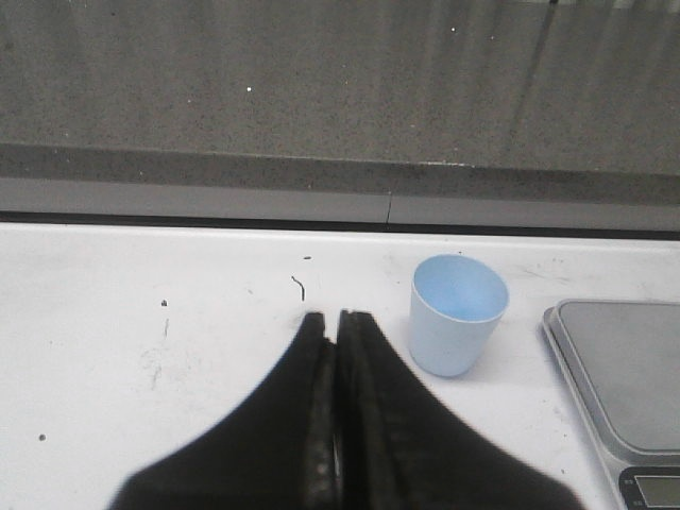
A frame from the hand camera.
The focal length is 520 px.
Between the point at [333, 257] and the point at [566, 394], the more distant from the lens is the point at [333, 257].
Going straight from the point at [255, 201] to the point at [566, 394] covers 346 millimetres.
The point at [359, 364] appears at a camera distance of 91 millimetres.
The point at [175, 282] appears at a camera distance of 501 millimetres.
The camera is separated from the point at [615, 145] by 584 millimetres.
The distance separating the point at [615, 145] and the point at [175, 282] is roughly 493 millimetres.
